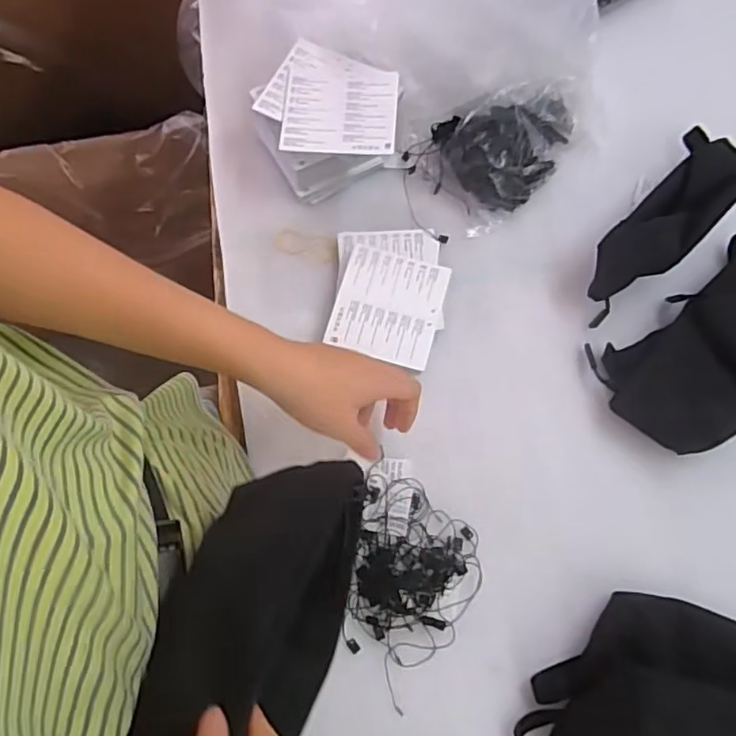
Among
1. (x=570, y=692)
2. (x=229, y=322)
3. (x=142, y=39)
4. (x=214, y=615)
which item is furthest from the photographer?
(x=142, y=39)

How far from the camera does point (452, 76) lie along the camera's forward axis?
1.915 feet

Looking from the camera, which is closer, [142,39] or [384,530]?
[384,530]

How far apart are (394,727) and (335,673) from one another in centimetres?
5.6

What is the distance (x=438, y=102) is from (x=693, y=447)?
0.381 metres

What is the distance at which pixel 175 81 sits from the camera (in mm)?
1312

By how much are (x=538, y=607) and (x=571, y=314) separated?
25.9 cm

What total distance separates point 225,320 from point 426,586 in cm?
26.0

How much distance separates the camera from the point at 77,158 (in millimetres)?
821

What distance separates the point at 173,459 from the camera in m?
0.397

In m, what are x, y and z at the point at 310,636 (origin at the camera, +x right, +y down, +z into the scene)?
(-0.030, 0.140, 0.322)

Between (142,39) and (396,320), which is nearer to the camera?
(396,320)

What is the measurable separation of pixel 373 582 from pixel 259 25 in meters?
0.569

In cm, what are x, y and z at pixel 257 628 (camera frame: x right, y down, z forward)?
(-5.8, 13.7, 32.2)

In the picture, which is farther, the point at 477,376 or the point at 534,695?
the point at 477,376

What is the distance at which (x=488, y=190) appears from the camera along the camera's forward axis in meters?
0.584

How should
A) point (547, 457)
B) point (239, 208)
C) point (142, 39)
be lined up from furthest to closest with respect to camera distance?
point (142, 39) → point (239, 208) → point (547, 457)

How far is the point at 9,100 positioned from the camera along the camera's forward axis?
1.294 meters

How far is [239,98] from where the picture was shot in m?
0.625

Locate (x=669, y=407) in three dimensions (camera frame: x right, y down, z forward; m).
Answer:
(0.246, 0.032, 0.518)

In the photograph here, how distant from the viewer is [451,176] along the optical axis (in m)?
0.604

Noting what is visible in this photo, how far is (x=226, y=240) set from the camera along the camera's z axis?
0.588 meters

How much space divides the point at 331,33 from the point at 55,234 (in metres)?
0.355
